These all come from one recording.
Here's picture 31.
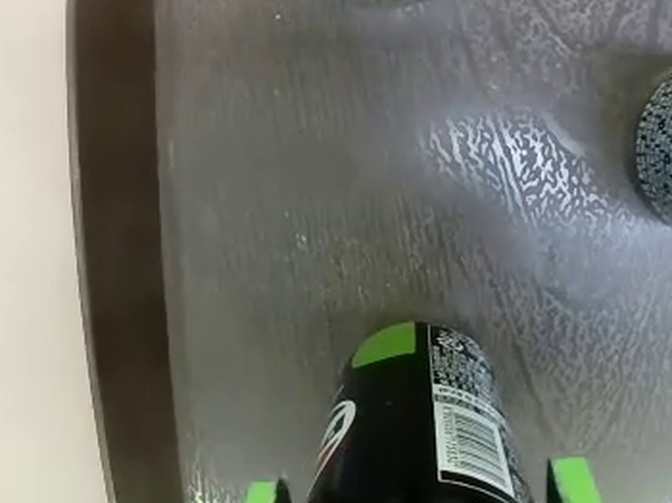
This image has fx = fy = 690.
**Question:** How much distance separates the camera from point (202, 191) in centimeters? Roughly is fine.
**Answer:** 22 centimetres

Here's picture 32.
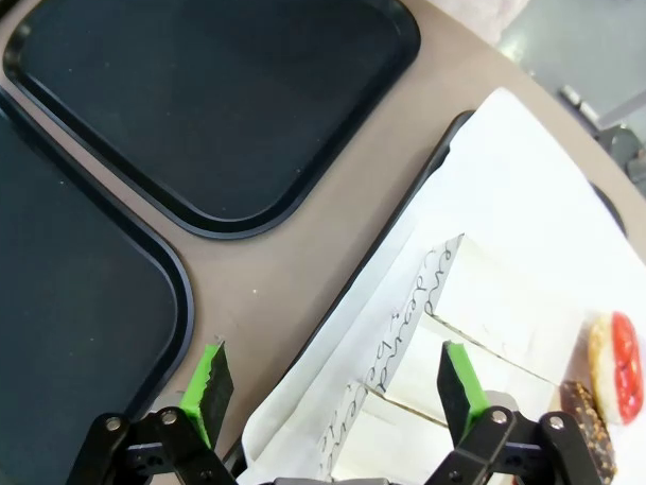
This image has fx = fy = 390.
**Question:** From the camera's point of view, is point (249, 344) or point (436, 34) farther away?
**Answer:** point (436, 34)

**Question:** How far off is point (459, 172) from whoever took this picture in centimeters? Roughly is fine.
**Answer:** 25 centimetres

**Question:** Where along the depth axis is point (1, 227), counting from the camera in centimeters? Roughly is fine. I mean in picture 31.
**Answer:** 23 centimetres

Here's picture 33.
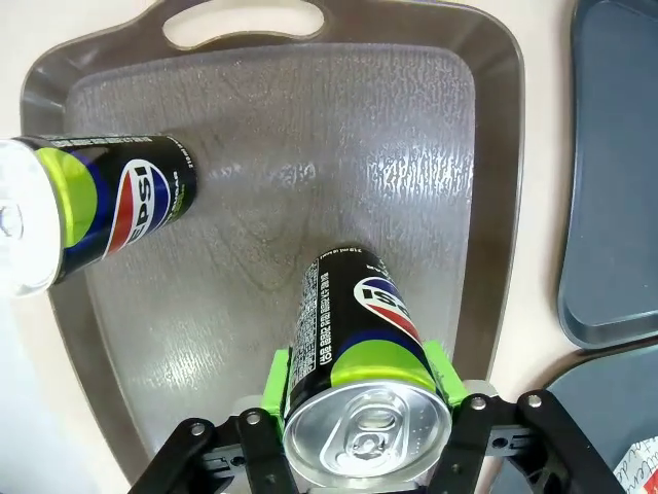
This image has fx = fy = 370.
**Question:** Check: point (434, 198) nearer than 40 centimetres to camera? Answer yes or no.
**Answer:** yes

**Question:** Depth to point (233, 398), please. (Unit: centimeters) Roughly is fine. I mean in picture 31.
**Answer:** 23 centimetres

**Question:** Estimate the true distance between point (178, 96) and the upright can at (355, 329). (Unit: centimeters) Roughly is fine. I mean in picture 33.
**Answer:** 16 centimetres

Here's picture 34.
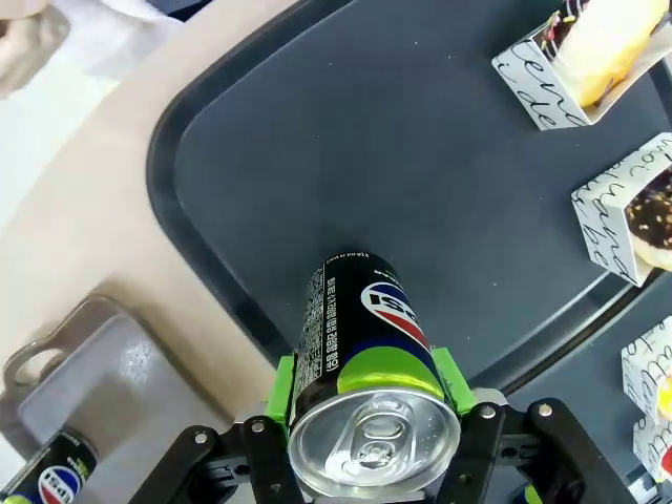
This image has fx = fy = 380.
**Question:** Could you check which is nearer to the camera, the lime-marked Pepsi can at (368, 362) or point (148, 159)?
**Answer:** the lime-marked Pepsi can at (368, 362)

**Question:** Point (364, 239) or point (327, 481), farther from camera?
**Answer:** point (364, 239)

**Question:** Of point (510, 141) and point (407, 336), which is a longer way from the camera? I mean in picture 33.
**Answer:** point (510, 141)

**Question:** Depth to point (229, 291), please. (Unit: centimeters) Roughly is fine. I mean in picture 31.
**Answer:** 23 centimetres

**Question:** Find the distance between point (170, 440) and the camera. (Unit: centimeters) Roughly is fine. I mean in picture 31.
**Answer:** 24 centimetres

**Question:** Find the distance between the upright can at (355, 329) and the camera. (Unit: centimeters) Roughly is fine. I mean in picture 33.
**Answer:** 12 centimetres

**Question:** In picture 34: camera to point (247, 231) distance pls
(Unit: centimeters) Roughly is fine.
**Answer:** 21 centimetres

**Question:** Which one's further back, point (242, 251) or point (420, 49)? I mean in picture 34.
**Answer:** point (242, 251)

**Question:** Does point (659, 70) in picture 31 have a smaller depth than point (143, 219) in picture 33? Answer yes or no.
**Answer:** no

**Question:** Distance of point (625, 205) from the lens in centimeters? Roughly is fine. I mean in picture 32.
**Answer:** 26 centimetres

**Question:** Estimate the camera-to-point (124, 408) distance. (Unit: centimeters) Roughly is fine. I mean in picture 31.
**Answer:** 22 centimetres

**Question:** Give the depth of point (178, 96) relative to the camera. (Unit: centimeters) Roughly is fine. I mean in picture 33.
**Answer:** 18 centimetres

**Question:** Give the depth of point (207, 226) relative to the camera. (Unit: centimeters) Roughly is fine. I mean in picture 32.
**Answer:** 23 centimetres

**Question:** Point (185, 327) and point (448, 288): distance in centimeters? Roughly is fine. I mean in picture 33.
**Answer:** 17 centimetres

